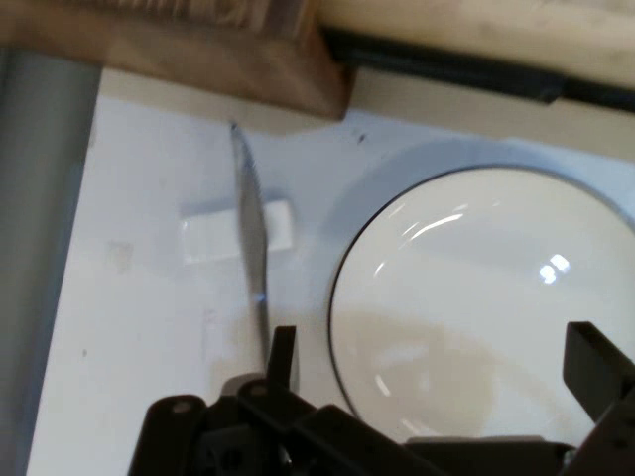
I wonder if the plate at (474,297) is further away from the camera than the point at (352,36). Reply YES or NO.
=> YES.
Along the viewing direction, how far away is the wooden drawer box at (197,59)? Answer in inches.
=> I'd say 12.8in.
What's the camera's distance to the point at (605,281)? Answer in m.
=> 0.343m.
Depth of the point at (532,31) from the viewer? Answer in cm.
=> 25.5cm or so.
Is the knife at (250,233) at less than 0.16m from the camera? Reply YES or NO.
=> NO.
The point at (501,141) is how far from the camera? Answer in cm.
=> Maybe 36.7cm.
